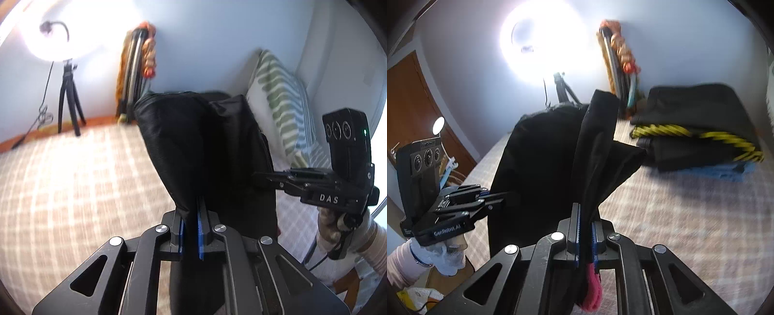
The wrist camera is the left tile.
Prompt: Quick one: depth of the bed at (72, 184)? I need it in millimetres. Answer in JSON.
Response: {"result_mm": 233}

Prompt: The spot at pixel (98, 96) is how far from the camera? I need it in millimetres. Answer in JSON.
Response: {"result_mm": 383}

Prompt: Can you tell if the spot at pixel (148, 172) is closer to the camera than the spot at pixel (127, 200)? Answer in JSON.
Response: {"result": false}

